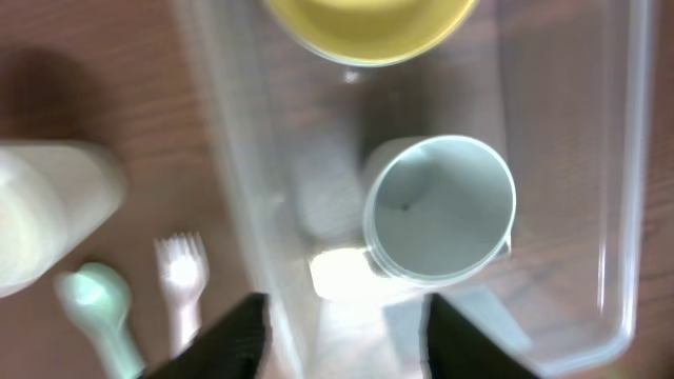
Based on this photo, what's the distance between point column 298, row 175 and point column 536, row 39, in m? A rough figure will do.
0.19 metres or so.
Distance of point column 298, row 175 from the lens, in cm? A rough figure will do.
25 centimetres, roughly.
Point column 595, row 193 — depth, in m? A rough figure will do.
0.27 metres.
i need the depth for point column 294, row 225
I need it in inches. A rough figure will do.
Roughly 10 inches.
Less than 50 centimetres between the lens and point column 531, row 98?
yes
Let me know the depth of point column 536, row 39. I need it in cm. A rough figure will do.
23 centimetres or so.
